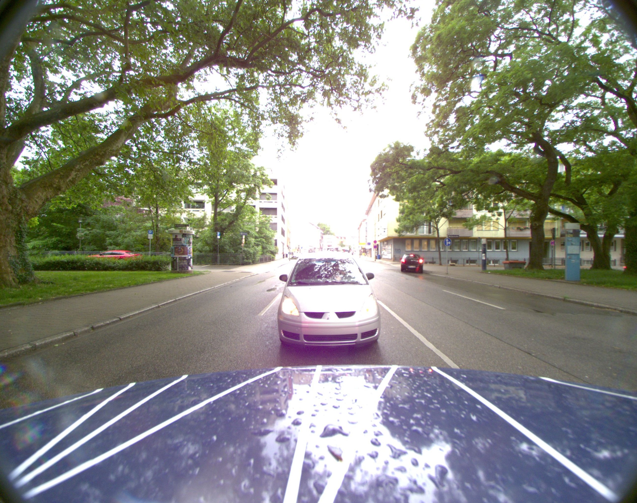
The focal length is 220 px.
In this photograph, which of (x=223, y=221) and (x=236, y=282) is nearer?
(x=236, y=282)

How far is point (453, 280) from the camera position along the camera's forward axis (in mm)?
13933

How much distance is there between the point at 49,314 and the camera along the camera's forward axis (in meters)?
5.76

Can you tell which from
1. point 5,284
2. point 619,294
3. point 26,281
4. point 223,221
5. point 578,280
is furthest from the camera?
point 223,221

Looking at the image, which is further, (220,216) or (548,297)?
(220,216)

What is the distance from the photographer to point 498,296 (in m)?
8.80

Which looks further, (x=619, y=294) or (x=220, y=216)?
(x=220, y=216)

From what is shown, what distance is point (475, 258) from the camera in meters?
34.9

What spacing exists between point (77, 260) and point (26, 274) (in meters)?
11.2

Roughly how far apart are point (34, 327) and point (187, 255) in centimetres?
961

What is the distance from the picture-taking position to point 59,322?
5.25 metres

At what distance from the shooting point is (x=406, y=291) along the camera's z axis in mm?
9356

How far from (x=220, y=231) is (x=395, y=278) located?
2065 centimetres

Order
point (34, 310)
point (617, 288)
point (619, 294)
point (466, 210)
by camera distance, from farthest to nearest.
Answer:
point (466, 210), point (617, 288), point (619, 294), point (34, 310)

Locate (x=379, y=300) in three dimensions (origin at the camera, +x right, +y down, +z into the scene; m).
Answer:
(2.00, 1.56, 7.45)

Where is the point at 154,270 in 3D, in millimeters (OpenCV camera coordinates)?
(-12099, 1212, 16361)

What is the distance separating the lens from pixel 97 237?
85.2 feet

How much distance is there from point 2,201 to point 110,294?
392 centimetres

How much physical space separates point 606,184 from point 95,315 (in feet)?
88.3

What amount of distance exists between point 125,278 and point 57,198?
4417 mm

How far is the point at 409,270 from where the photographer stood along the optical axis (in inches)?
693

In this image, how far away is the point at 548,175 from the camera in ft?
45.5

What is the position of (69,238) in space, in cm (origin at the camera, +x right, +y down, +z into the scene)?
(-3018, -189, 2699)
